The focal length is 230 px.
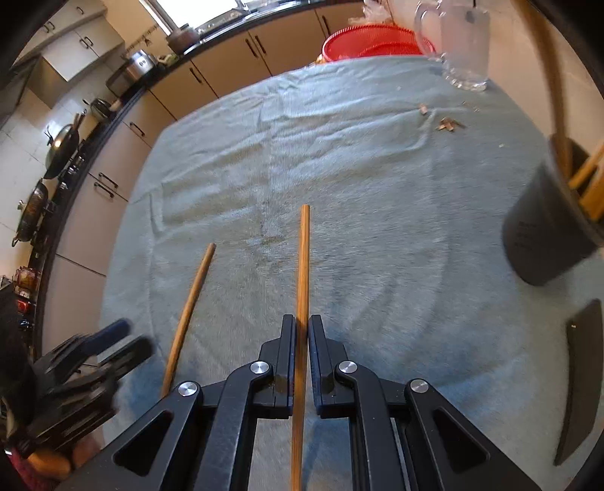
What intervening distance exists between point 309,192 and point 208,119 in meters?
0.303

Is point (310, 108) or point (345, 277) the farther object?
point (310, 108)

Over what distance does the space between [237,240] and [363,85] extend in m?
0.286

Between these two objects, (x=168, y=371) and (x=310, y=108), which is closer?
(x=168, y=371)

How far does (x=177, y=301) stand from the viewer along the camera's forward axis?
219 millimetres

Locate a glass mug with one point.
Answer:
(461, 45)

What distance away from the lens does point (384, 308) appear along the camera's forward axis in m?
0.158

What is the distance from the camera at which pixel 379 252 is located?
0.174 metres

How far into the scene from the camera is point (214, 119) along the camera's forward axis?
343 millimetres

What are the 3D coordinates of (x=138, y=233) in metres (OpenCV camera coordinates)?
(-0.241, -0.042, 0.291)

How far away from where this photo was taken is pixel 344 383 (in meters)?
0.072

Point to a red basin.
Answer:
(362,42)

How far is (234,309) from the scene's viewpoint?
196 mm

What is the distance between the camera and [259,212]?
8.82 inches

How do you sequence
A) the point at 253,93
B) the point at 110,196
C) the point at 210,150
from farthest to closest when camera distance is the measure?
1. the point at 110,196
2. the point at 253,93
3. the point at 210,150

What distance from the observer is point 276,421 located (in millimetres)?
150

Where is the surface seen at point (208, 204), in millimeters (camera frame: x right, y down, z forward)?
(-104, -67, 255)

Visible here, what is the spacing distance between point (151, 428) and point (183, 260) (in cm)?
21.5

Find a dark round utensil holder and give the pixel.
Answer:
(544,234)

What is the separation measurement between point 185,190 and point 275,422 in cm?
29.7
